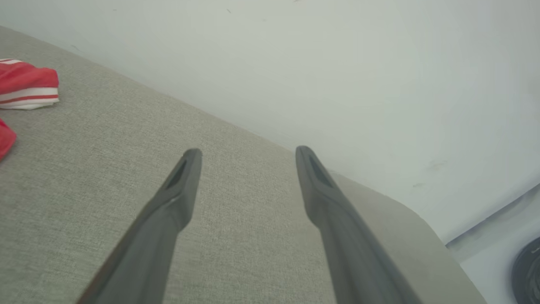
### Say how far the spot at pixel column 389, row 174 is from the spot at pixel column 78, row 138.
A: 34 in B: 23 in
A

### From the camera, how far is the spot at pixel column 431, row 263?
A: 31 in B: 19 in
B

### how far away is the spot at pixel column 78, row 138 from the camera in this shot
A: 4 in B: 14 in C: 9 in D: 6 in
C

